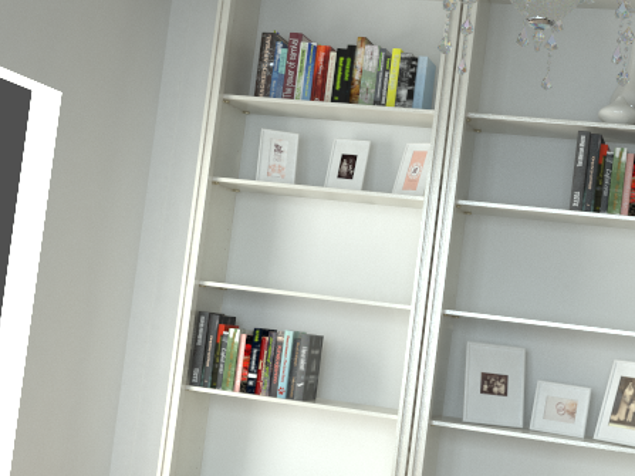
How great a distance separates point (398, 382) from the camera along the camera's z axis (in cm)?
498

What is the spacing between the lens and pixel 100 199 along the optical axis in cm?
496

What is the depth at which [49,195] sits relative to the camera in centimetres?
459

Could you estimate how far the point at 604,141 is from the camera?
15.3 feet

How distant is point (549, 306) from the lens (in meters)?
4.83

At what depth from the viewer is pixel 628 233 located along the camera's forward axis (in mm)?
4772

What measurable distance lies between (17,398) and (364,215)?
153cm

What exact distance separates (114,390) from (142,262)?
55cm

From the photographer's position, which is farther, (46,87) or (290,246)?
(290,246)

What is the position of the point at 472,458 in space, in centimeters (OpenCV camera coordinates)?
(60, 85, 487)

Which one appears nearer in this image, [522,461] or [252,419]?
[522,461]

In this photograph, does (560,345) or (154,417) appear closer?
(560,345)

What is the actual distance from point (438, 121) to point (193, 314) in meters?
1.20

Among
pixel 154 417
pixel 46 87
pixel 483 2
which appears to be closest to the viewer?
pixel 46 87

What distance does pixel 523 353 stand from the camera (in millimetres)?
4760

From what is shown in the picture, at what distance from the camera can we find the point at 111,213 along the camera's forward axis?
16.6 feet

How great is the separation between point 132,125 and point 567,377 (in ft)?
6.60

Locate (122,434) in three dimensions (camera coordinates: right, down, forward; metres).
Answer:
(-0.81, 0.82, 5.29)

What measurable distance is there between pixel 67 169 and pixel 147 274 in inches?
30.6

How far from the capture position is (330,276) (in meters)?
5.10

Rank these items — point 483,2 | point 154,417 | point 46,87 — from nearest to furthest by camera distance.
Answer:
point 46,87 → point 483,2 → point 154,417

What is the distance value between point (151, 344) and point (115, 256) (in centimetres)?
42

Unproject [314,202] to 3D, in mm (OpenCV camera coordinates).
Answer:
(-10, -145, 5146)
